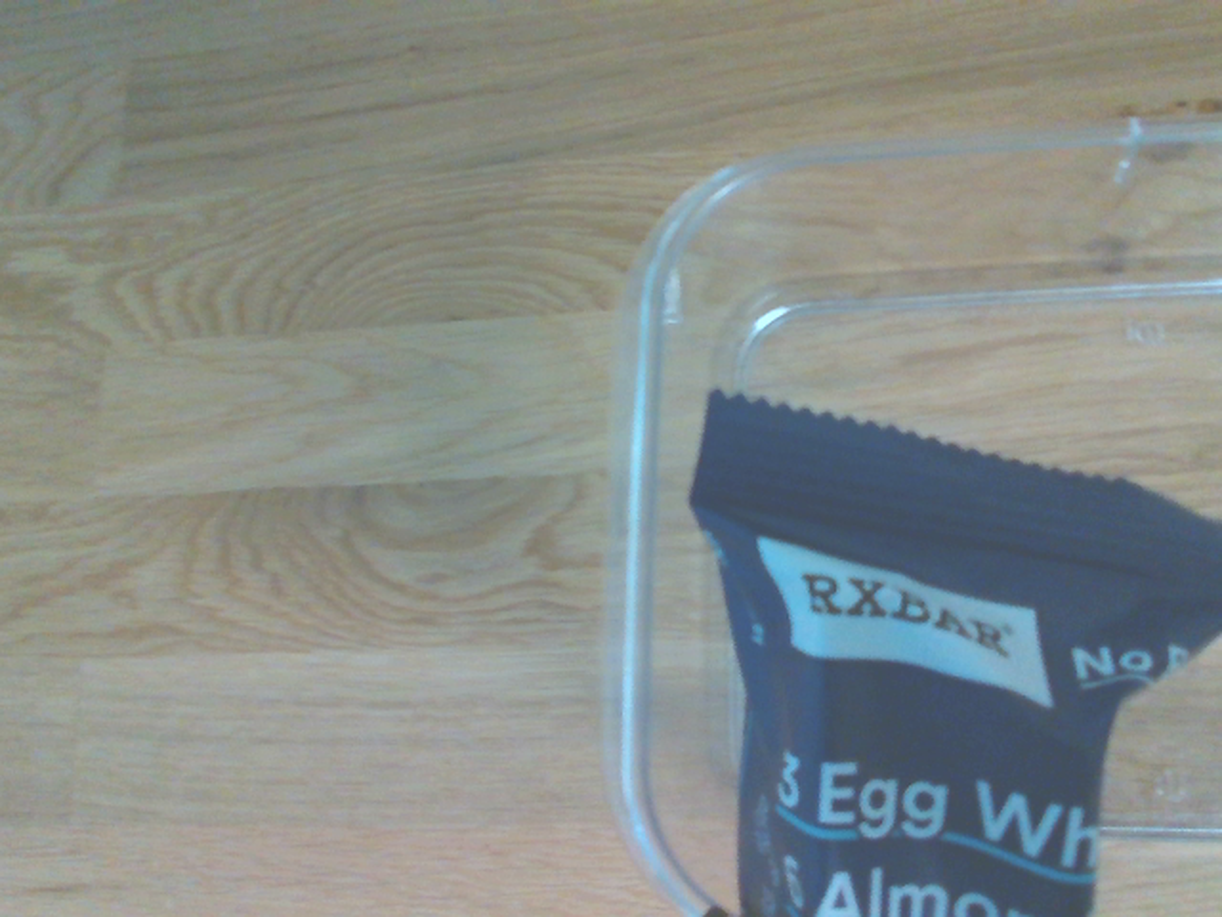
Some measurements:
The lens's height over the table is thirty-four centimetres.
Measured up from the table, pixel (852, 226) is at zero centimetres.
